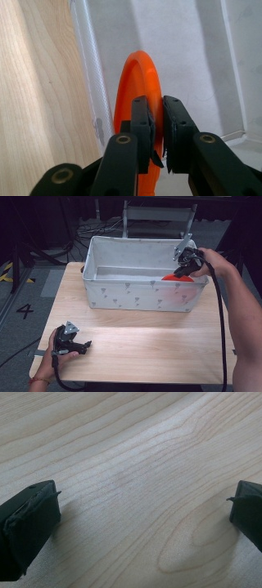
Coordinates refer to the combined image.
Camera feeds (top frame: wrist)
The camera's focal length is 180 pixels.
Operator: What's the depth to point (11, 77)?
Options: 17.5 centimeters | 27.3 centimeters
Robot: 27.3 centimeters
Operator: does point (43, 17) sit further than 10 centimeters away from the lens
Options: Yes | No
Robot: Yes
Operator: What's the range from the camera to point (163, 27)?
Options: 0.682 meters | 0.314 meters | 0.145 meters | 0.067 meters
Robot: 0.314 meters
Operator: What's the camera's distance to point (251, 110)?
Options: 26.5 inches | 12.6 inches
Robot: 12.6 inches
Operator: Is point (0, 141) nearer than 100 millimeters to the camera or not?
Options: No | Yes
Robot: No
